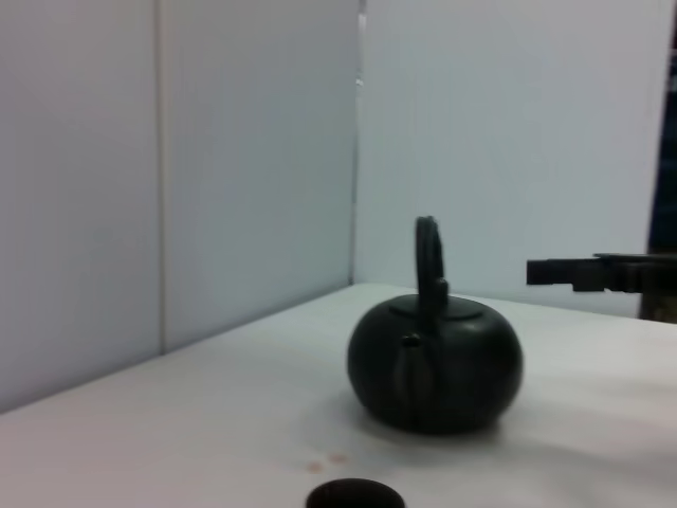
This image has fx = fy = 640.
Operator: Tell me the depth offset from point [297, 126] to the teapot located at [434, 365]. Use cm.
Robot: about -37.3 cm
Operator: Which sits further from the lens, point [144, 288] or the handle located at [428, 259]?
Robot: point [144, 288]
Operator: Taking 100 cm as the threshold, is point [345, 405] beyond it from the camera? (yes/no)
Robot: no
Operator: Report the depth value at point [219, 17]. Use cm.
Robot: about 65.7 cm
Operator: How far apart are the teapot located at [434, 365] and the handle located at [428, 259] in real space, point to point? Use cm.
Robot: about 7.2 cm
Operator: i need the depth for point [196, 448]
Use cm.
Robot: about 44.8 cm
